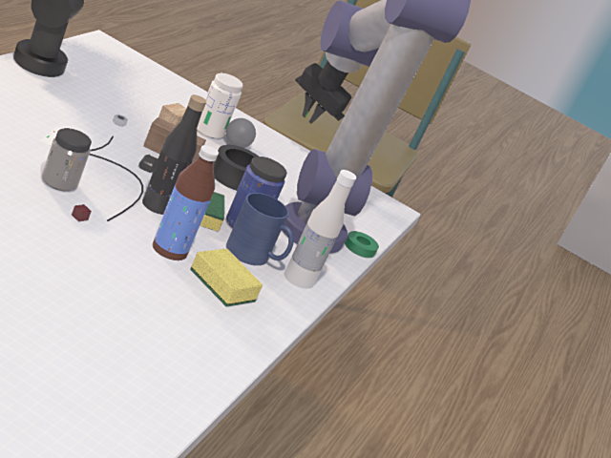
Input: Checking: how far is the spot at pixel (290, 190) from my camera right now (meters)?
Output: 2.36
Input: Checking: how far is the bottle at (174, 156) from my camera right now (meters)?
Output: 2.00
Input: Checking: how far is the mug at (259, 230) from my camera right now (meters)?
Output: 1.99
Input: Checking: how far is the cube at (81, 213) from my camera right now (meters)?
Output: 1.91
Input: Checking: how far is the spot at pixel (520, 260) from my camera right now (meters)?
Output: 4.38
Input: Checking: how far is the spot at pixel (189, 25) from my camera right now (meters)?
Output: 5.18
Input: Between the spot at pixel (231, 88) and the spot at pixel (227, 281), which is at greater depth?
Output: spot at pixel (231, 88)
Input: From the mug at (259, 230), how far is the spot at pixel (520, 260) (meters)?
Output: 2.56
